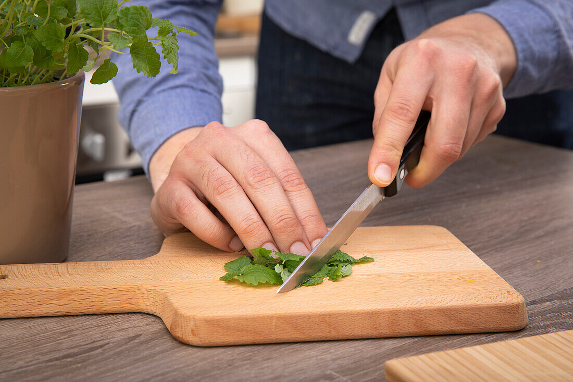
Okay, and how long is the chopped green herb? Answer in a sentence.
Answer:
The actual length of the chopped green herb is close to 11.2 cm.
